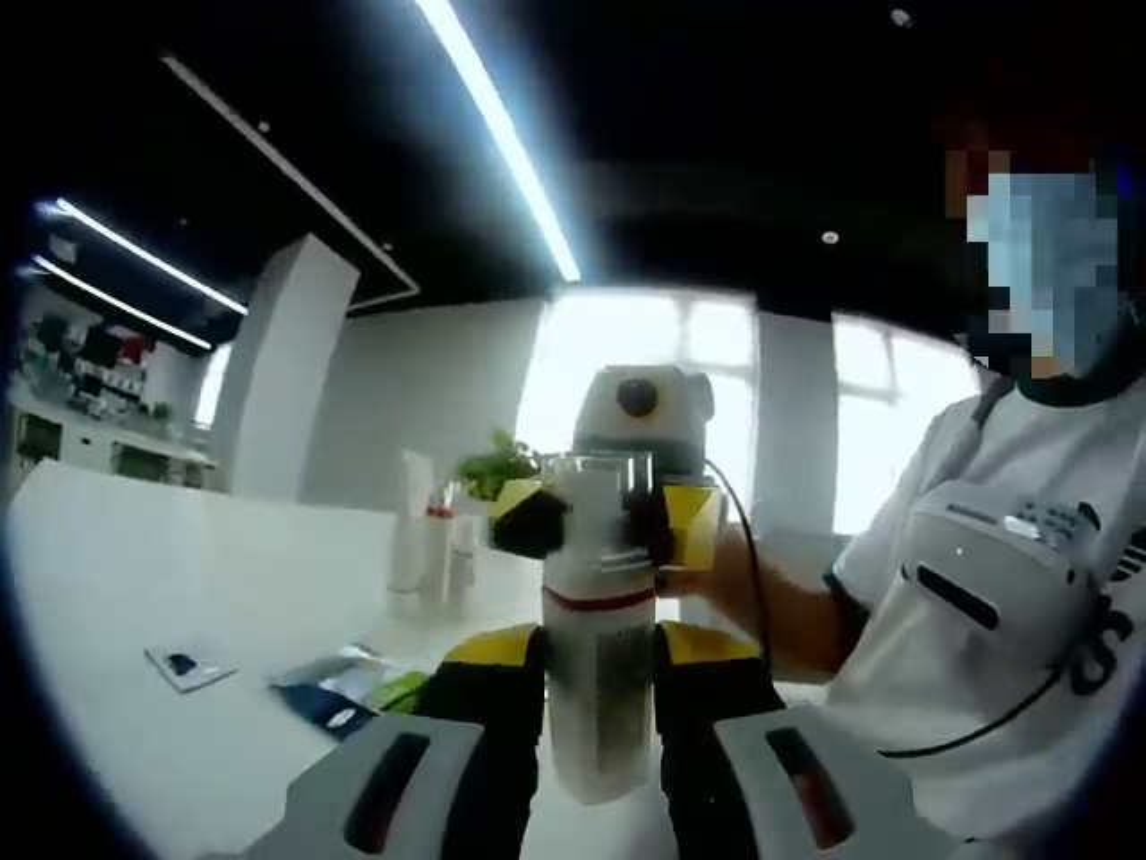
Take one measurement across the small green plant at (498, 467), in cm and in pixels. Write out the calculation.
Physical size ≈ 25.5 cm
Edges: (469, 494), (525, 444)
Apparent size = √((525 - 469)² + (494 - 444)²) = 75 px
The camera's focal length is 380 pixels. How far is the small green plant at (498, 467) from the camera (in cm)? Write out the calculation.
Distance = focal length × physical size / apparent size = 380 × 25.5 / 75 = 129.2 cm
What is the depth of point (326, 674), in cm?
19.0
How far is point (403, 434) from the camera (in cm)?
289.0
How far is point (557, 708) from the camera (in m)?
0.098
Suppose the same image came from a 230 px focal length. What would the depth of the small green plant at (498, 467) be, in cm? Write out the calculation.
Distance = focal length × physical size / apparent size = 230 × 25.5 / 75 = 78.2 cm
